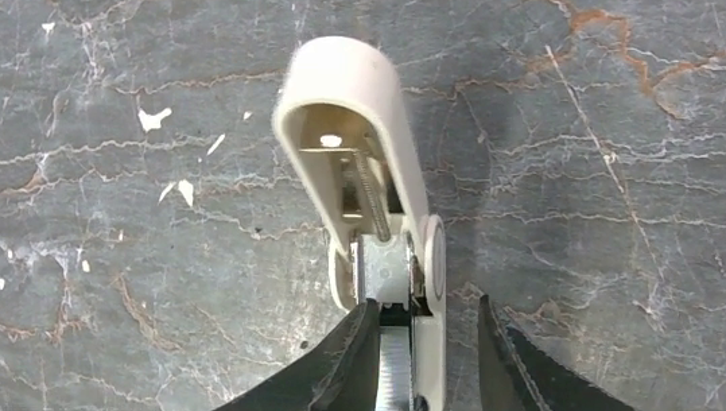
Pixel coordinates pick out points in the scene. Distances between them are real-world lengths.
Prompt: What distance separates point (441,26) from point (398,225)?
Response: roughly 6.7 centimetres

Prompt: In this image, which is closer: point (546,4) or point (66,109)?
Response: point (546,4)

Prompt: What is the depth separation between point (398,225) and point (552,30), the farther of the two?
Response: roughly 2.4 centimetres

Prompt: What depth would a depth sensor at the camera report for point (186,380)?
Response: roughly 18.7 centimetres

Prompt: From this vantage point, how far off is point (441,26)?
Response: roughly 17.0 centimetres

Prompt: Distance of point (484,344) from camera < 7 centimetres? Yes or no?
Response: no

